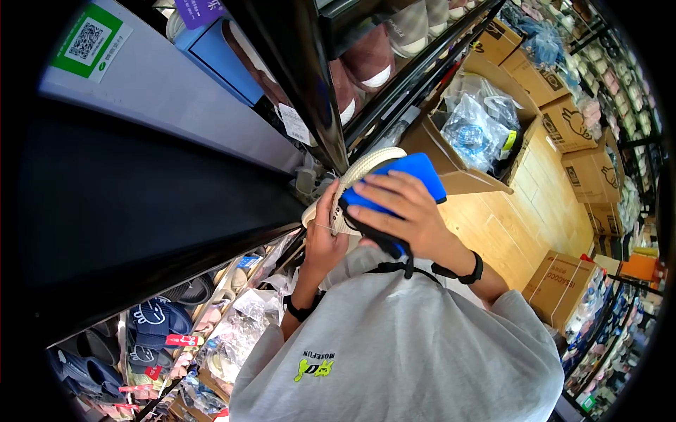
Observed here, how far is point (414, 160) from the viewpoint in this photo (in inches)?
11.63

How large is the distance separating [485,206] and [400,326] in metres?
1.660

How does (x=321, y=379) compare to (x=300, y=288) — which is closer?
(x=321, y=379)

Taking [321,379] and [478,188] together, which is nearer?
[321,379]

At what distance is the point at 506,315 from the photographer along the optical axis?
0.882ft

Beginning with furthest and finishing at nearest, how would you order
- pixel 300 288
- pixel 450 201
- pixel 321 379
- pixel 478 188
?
pixel 450 201 → pixel 478 188 → pixel 300 288 → pixel 321 379

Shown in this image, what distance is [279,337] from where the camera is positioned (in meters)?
0.359

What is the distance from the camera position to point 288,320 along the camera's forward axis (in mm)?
402

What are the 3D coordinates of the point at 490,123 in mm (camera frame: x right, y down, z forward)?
(613, -375, 704)

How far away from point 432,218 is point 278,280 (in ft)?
2.139

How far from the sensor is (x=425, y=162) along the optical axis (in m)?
0.298

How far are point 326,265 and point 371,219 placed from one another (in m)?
0.151

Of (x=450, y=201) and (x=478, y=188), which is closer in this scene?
(x=478, y=188)

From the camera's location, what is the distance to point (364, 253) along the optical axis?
0.499m

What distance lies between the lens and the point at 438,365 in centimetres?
19.2

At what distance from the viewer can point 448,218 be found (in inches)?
59.73

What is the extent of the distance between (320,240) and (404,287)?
0.552 ft

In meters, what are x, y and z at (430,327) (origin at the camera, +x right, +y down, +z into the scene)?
(0.126, 0.170, 0.269)

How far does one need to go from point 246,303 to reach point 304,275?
1.842ft

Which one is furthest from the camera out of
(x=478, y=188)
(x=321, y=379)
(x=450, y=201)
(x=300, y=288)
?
(x=450, y=201)

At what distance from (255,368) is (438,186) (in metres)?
0.394

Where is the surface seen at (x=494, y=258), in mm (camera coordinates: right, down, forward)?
(1285, 395, 1503)

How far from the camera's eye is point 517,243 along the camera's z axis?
152.5 centimetres
